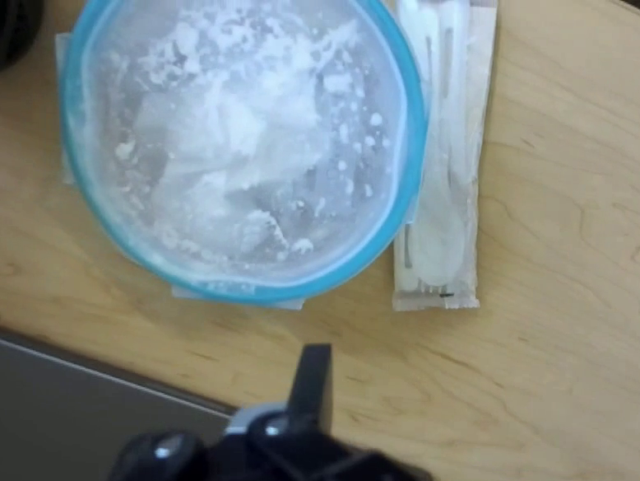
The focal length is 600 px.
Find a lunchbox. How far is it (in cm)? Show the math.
Location: (244, 148)
Edges: (65, 154), (424, 154)
Span in pixels = 424 - 65 = 359 px
Actual span ≈ 16.1 cm
Distance = focal length * actual span / span in pixels = 600 * 16.1 / 359 = 26.9 cm
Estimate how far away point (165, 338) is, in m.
0.389
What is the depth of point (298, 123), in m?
0.273
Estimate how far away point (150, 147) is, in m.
0.275
